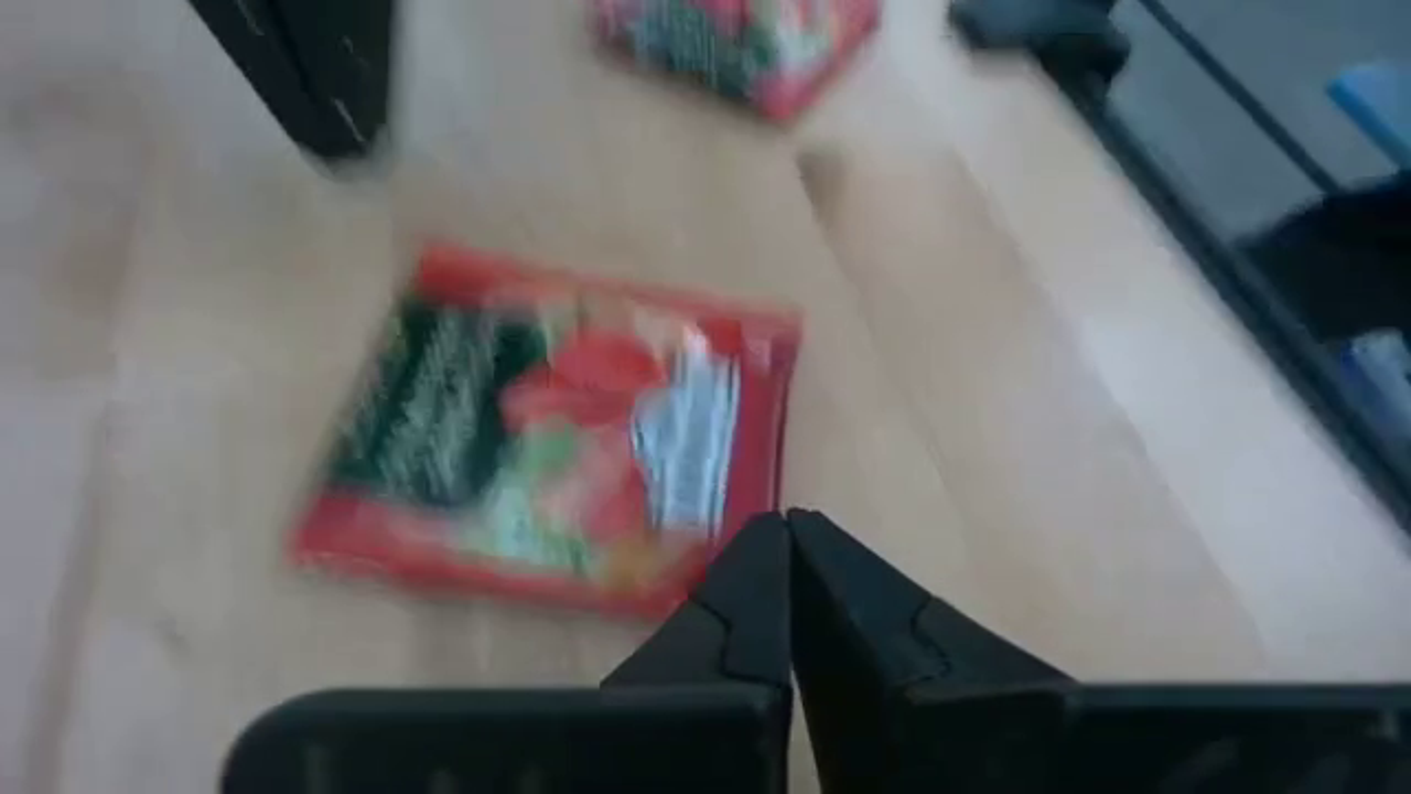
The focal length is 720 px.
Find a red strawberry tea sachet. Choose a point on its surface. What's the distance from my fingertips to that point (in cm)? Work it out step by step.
Where the fingertips would meet: pixel (778, 531), depth: about 11.0 cm
Red strawberry tea sachet: pixel (552, 473), depth: about 12.4 cm
Forward = object depth - fingertip depth = 12.4 - 11.0 = 1.4 cm
Right of the fingertips: about -3.8 cm
Down from the fingertips: about -0.7 cm
Distance = sqrt(forward^2 + right^2 + down^2) = sqrt(1.4^2 + (-3.8)^2 + (-0.7)^2) = 4.1 cm
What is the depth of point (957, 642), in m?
0.065
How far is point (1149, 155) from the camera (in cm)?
20.9
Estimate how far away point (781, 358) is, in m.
0.144
